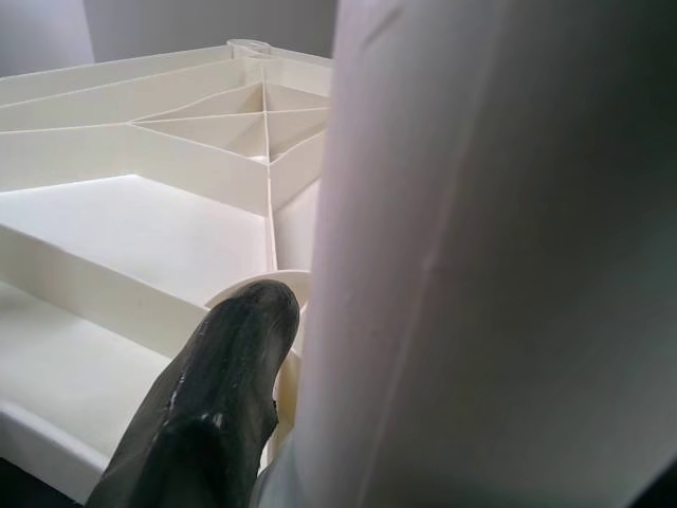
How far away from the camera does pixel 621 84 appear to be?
44 mm

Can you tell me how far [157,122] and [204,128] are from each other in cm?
3.0

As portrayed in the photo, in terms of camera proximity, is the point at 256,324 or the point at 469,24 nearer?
the point at 469,24

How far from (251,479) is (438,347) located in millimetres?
36

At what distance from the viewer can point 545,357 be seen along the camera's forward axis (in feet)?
0.205

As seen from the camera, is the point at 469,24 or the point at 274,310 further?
the point at 274,310

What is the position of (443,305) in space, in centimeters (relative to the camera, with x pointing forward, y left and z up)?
(6.1, -1.5, -0.8)

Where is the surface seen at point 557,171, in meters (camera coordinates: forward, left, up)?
(0.051, -0.026, 0.009)

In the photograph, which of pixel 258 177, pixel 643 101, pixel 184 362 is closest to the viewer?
pixel 643 101

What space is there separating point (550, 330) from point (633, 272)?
1.3 cm

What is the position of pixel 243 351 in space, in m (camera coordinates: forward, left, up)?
(0.068, 0.015, -0.016)

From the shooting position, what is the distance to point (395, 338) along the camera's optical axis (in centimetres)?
6.3

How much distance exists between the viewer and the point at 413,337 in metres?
0.063

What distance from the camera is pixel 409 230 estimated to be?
0.200ft

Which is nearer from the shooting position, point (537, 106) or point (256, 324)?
point (537, 106)

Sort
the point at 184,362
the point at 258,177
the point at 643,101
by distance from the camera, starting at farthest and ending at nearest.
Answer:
the point at 258,177 > the point at 184,362 > the point at 643,101

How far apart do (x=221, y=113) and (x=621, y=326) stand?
0.314 m

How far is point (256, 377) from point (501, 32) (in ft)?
0.192

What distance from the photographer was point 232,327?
7.2 cm

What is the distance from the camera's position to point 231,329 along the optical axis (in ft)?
0.233

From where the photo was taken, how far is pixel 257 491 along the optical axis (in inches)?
3.03

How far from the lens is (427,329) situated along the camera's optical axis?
0.204 ft
